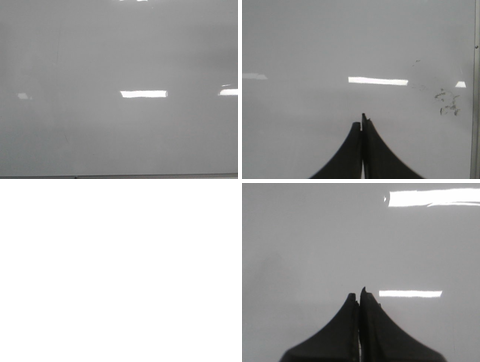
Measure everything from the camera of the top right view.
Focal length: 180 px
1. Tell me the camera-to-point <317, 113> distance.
395 millimeters.
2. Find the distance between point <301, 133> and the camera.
398 millimeters.
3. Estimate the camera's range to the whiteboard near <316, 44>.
397 millimeters.
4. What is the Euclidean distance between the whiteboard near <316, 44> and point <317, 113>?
149 millimeters.
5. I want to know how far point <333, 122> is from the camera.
395 millimeters.
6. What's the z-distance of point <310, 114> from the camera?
396 millimeters.
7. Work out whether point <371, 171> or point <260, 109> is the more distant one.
Point <260, 109>.
